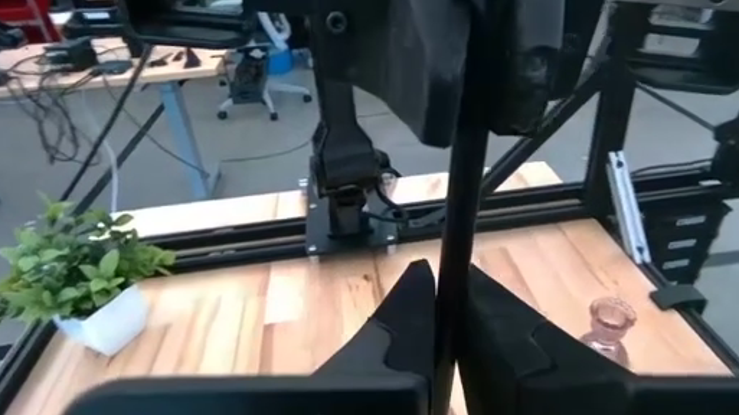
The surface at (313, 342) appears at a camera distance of 52.5 cm.
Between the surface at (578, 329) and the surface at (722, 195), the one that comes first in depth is the surface at (578, 329).
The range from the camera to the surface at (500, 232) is 66.2 cm.
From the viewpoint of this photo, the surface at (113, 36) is 194.4 cm away.
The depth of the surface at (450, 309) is 9.0 cm.
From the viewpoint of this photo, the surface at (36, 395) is 50.0 cm away.
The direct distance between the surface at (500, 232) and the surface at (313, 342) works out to 30.8 cm.
